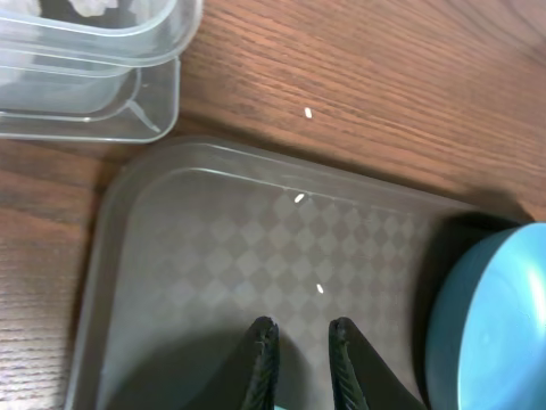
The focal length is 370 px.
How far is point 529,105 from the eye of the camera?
0.353 m

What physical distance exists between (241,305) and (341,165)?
111 mm

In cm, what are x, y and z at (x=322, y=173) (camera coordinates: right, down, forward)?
(3.0, -1.9, 22.0)

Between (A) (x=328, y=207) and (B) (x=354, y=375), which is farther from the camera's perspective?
(A) (x=328, y=207)

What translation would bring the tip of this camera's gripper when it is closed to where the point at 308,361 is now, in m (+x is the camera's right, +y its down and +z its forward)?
(0.016, 0.063, 0.132)

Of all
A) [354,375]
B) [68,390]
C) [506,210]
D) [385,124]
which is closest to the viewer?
[354,375]

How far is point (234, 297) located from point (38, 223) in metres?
0.100

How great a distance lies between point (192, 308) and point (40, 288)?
0.068 meters

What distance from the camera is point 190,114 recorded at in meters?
0.202

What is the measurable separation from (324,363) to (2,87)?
220mm

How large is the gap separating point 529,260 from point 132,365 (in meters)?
0.324

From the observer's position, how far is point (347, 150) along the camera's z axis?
0.814 feet

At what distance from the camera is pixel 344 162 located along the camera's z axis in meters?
0.247

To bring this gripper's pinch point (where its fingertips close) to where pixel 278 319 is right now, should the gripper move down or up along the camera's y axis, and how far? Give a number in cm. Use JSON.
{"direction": "down", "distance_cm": 3.4}

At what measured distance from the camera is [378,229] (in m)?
0.253

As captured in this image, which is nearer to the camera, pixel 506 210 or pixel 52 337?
pixel 52 337

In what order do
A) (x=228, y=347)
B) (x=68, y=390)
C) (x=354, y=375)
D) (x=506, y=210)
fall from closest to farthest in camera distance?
(x=354, y=375) < (x=68, y=390) < (x=228, y=347) < (x=506, y=210)

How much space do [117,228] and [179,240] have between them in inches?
1.17

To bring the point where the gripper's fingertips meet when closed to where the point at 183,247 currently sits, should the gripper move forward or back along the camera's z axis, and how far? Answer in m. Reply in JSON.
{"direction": "forward", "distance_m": 0.100}

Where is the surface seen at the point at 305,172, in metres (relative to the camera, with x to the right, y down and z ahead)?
(0.020, -0.019, 0.218)

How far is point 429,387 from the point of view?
251mm

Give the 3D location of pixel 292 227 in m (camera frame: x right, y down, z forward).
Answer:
(0.012, 0.013, 0.222)

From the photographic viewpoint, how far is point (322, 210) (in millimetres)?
229

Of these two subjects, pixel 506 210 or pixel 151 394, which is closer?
pixel 151 394

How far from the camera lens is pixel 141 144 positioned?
0.189 m

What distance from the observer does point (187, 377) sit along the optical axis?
0.194 meters

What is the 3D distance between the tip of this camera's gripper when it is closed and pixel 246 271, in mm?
117
